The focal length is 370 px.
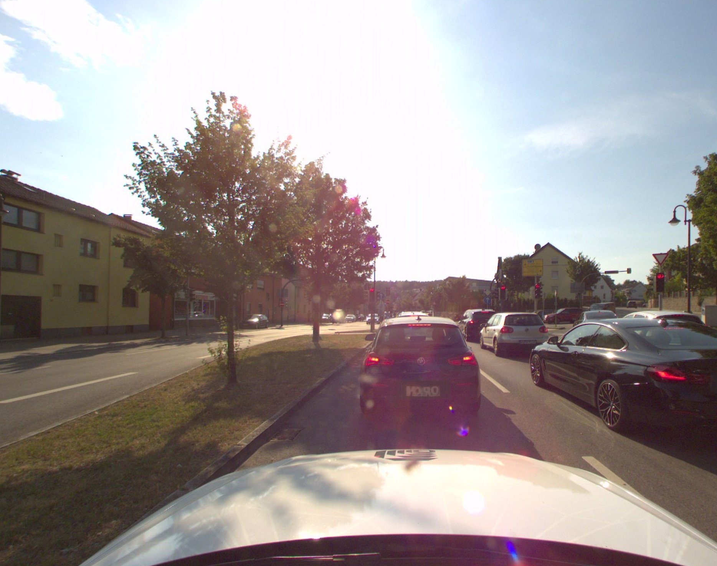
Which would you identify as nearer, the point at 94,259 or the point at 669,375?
the point at 669,375

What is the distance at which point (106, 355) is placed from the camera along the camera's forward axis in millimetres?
15265

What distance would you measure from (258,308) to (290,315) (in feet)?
42.9

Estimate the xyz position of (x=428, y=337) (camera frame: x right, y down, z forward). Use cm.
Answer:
(101, 77, 513)

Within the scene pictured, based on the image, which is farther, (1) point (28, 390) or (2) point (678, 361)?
(1) point (28, 390)

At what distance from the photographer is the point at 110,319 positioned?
26.4 metres

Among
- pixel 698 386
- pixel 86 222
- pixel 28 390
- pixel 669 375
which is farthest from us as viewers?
pixel 86 222

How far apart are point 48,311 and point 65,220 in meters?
5.24

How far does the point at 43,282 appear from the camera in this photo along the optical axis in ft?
72.2

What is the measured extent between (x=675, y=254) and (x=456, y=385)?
91.8 feet

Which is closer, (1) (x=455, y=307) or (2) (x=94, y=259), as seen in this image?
(2) (x=94, y=259)

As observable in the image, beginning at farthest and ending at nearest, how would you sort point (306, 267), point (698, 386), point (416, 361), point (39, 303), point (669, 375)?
point (39, 303) > point (306, 267) > point (416, 361) > point (669, 375) > point (698, 386)

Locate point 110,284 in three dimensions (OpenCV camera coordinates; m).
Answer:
(-15.99, 0.19, 26.52)

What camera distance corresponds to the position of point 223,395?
6.48 m

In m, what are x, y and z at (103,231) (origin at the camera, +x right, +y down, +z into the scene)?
(-16.03, -3.10, 26.14)

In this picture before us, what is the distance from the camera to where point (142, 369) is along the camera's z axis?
1094 cm

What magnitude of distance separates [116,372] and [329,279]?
7976 millimetres

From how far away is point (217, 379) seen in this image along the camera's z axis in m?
8.01

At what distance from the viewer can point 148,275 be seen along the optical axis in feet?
82.9

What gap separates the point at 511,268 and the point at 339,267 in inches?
1617

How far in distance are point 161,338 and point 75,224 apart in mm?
7981

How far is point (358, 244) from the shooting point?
58.7 feet

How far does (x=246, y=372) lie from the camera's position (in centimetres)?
895
